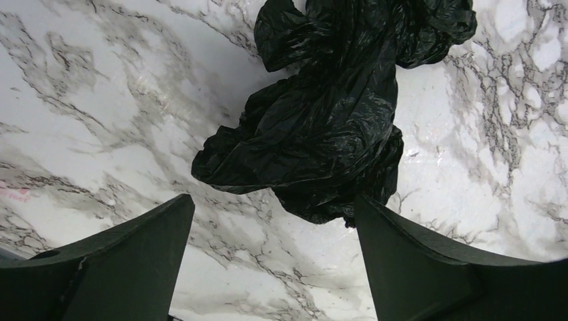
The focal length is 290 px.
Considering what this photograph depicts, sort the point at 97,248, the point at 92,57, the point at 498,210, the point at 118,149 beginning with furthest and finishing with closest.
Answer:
1. the point at 498,210
2. the point at 118,149
3. the point at 92,57
4. the point at 97,248

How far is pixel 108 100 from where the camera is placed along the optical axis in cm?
17.9

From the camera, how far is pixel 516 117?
0.227m

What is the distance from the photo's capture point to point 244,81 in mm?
187

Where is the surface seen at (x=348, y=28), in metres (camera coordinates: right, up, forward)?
(0.029, 0.063, 0.134)

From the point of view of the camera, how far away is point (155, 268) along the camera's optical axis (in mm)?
104

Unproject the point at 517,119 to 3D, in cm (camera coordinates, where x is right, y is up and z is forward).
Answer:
(18.3, 3.5, 22.7)

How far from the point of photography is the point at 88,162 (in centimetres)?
19.2

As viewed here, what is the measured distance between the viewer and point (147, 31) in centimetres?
16.8

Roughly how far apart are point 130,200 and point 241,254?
0.095 m

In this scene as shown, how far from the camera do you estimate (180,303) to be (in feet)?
0.821

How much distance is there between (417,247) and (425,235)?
1.2 cm

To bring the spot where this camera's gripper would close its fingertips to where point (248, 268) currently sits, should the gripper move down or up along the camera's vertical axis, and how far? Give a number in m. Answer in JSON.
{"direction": "down", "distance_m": 0.070}

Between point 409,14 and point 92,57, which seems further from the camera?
point 92,57

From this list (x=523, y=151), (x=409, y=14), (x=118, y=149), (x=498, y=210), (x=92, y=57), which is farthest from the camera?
(x=498, y=210)

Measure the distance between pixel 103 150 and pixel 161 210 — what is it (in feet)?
0.354

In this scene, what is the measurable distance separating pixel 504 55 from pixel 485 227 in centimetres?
15.4

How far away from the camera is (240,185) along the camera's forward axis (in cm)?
12.7

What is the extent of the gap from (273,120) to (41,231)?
0.199m

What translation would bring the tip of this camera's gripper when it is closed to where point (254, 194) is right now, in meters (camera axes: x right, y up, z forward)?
(-0.017, -0.004, 0.070)

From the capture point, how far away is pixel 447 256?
6.9 centimetres

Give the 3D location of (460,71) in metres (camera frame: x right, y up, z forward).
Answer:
(0.124, 0.066, 0.205)

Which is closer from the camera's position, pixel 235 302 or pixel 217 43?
pixel 217 43

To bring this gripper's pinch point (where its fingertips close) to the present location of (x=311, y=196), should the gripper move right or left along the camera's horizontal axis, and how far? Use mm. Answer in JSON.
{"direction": "right", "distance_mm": 21}

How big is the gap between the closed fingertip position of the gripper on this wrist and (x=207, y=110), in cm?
8.2

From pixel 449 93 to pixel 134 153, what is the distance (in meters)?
0.227

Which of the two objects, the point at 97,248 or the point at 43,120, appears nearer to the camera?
the point at 97,248
